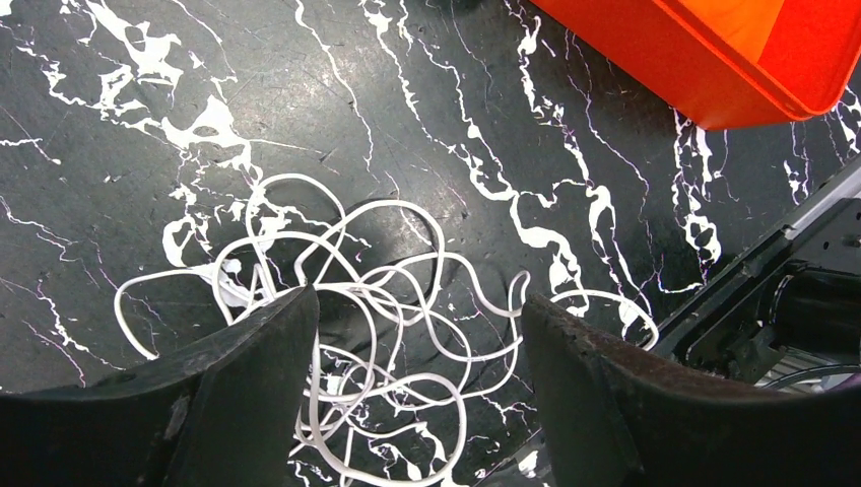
Q: How far does the hand have to reach forward to get level with the shallow orange plastic tray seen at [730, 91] in cm? Return JSON.
A: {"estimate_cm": 13.0}
Q: Lateral offset direction of the shallow orange plastic tray relative to the TCP: left or right? Return JSON.
A: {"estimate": "right"}
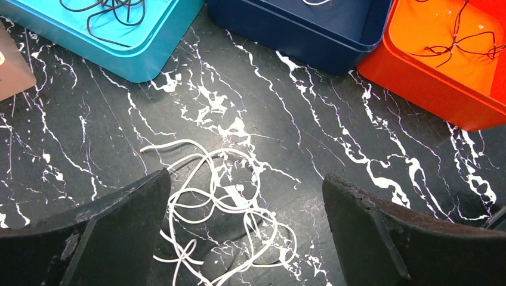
Q: How far does the hand have to reach forward to get level with the dark blue bin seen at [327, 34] in cm? Return JSON.
A: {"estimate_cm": 16.0}
Q: Lateral offset direction of the orange tray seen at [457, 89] relative to the TCP: left or right? Return JSON.
A: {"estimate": "right"}
